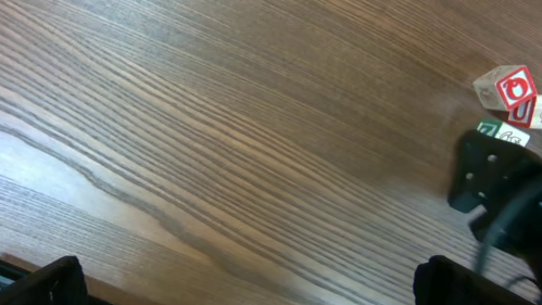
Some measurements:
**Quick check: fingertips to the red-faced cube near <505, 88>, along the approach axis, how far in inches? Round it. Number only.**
9

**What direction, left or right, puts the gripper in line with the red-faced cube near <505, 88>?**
right

